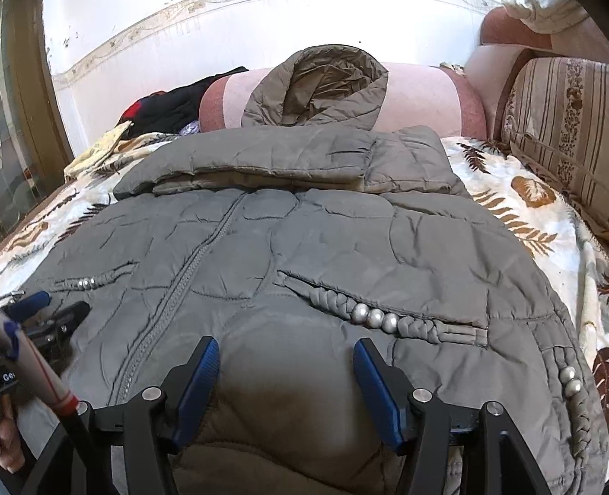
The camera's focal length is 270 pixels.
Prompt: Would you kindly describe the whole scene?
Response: A grey quilted jacket with a hood is spread out on a surface covered with a leaf-patterned fabric. Pink and patterned cushions sit behind it against a pale wall, with some dark clothing to the left. Black and blue gripper fingers reach in from the bottom of the view.

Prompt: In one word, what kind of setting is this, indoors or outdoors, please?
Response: Indoors

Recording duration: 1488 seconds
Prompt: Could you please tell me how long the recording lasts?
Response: The recording lasts 1488 seconds.

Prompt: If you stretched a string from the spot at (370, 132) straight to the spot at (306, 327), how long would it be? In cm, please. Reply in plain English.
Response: Estimated: 28.2cm.

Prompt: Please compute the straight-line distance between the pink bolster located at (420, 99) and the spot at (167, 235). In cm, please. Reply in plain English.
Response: I'd say 64.0cm.

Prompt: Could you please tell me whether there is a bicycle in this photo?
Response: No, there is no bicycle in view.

